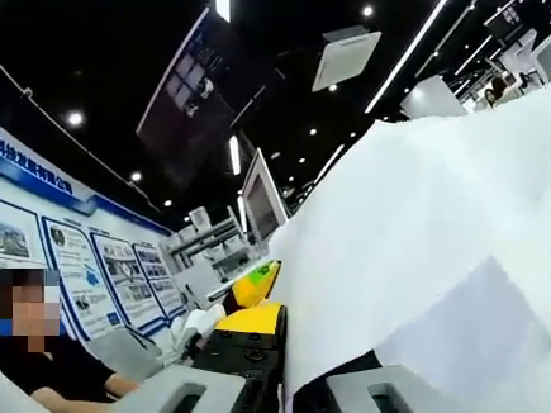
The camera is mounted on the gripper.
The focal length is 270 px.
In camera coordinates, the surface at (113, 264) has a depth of 2.43 meters.
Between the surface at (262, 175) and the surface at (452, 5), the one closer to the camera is the surface at (262, 175).
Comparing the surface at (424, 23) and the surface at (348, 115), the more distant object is the surface at (348, 115).
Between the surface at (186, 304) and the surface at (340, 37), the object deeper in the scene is the surface at (186, 304).
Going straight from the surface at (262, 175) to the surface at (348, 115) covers 5.07 meters.
